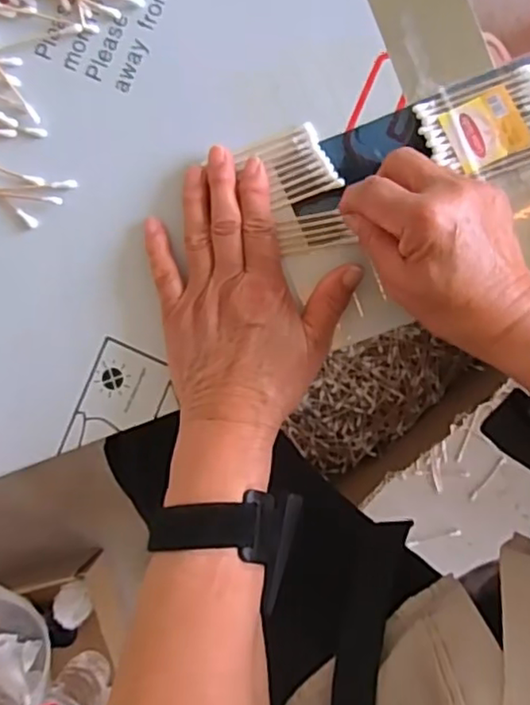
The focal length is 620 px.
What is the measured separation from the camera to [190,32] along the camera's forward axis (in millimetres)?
375

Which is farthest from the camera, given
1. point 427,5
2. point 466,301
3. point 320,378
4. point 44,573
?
point 44,573

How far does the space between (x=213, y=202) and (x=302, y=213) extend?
5.6 centimetres

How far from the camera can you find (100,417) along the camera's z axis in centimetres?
42.0

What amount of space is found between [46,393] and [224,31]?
10.29 inches

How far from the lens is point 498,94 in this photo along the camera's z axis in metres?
0.345

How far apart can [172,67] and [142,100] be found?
29 millimetres

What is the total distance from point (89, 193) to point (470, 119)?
0.800ft

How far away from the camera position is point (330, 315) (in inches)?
14.54

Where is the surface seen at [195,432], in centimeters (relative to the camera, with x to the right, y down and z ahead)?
(-3.8, 4.3, 36.1)

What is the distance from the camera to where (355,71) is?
0.361m

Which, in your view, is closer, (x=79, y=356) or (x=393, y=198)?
(x=393, y=198)

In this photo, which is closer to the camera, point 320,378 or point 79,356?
point 79,356

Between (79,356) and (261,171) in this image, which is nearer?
(261,171)

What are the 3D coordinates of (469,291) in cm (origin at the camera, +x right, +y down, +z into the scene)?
(10.2, -3.1, 30.3)

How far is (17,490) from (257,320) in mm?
742

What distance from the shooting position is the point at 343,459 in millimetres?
823

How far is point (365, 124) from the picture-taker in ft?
1.205

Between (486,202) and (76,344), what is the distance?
0.270m

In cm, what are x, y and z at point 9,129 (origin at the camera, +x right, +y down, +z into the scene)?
(-16.4, -14.5, 39.5)

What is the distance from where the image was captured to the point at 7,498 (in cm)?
97.4

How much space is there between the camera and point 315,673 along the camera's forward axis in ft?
1.169

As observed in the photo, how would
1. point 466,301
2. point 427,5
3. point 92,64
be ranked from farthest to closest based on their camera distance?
point 92,64 → point 427,5 → point 466,301
